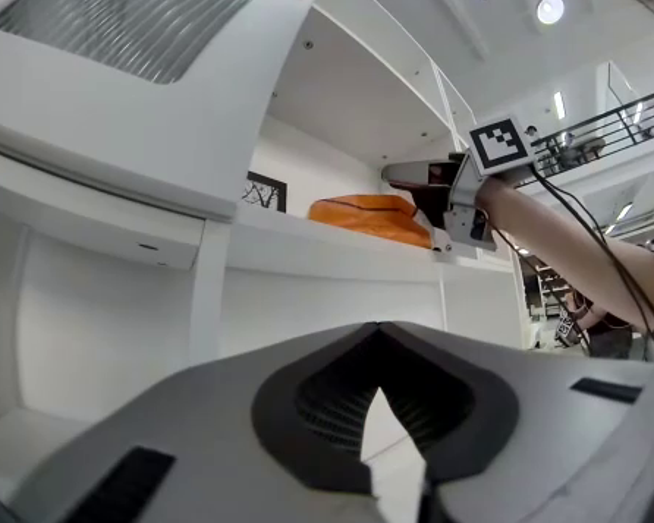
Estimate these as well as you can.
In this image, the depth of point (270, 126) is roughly 389 mm.
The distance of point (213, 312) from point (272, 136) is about 387 mm.
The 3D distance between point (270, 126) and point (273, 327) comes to 373 mm.
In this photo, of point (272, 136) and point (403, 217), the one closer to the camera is point (403, 217).
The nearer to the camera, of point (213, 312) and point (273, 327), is point (213, 312).
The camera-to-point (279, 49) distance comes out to 129 mm.
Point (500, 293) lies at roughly 516 mm from the camera.
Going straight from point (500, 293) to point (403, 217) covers 484 mm.
